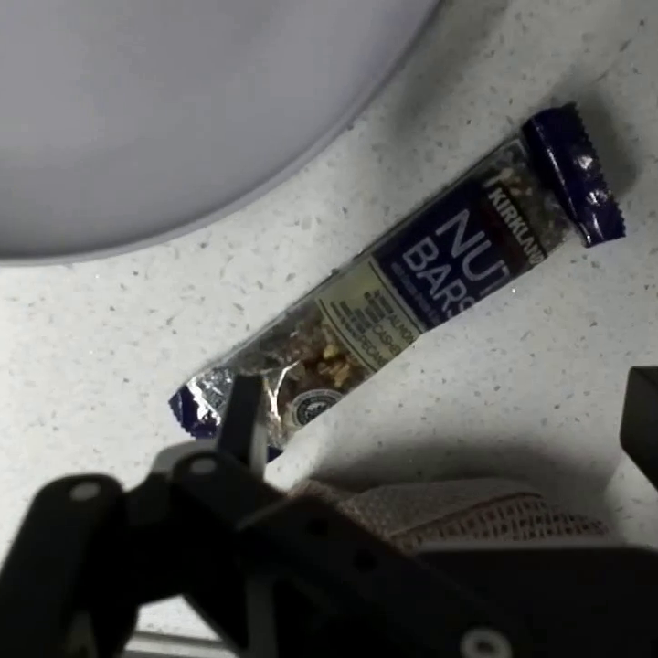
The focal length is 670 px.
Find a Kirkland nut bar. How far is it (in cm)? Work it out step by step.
Pixel: (530, 197)
Endpoints: (180, 423), (599, 162)
Apparent size = √((599 - 180)² + (423 - 162)²) = 494 px
Real size ≈ 16.2 cm
Depth = focal length · real size / apparent size = 670 · 16.2 / 494 = 22.0 cm
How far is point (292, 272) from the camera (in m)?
0.224
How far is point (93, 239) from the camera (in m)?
0.198
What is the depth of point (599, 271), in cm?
23.4
